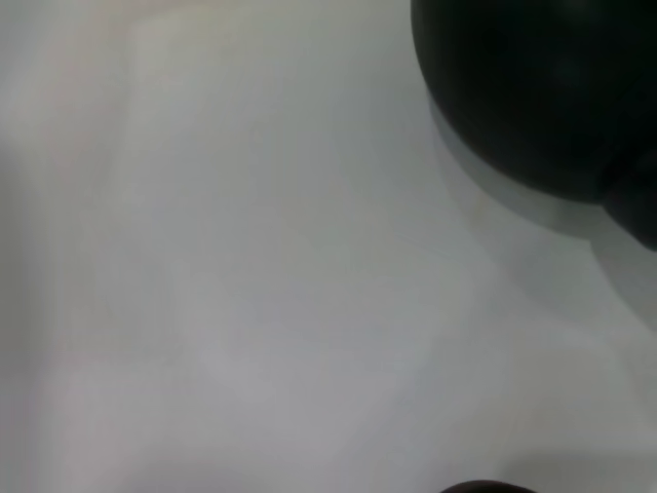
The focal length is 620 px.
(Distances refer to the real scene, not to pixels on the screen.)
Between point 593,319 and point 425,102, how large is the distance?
0.102 meters

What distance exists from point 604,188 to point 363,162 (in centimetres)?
8.7

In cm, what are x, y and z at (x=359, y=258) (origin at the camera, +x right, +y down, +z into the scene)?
(0.9, 0.4, 22.5)

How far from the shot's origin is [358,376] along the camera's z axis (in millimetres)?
214

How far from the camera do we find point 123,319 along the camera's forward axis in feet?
0.708

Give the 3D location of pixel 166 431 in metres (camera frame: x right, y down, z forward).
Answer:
(-0.056, 0.061, 0.207)

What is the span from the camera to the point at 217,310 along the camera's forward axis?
218 millimetres

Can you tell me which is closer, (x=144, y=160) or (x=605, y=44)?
(x=605, y=44)

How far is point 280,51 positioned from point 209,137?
4.5 cm

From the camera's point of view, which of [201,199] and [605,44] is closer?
[605,44]

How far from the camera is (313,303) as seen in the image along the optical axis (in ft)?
0.721

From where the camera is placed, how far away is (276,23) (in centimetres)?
25.0

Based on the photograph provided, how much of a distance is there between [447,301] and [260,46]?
0.123 m

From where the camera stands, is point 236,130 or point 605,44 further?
point 236,130

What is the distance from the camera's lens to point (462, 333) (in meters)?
0.219

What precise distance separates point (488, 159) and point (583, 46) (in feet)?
0.167

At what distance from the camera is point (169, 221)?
22.6 centimetres

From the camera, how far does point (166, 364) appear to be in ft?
0.697

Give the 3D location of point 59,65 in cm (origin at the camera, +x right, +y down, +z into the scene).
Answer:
(-10.6, -7.0, 24.1)

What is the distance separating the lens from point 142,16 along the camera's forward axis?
248mm

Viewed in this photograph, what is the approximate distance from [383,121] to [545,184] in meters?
0.073
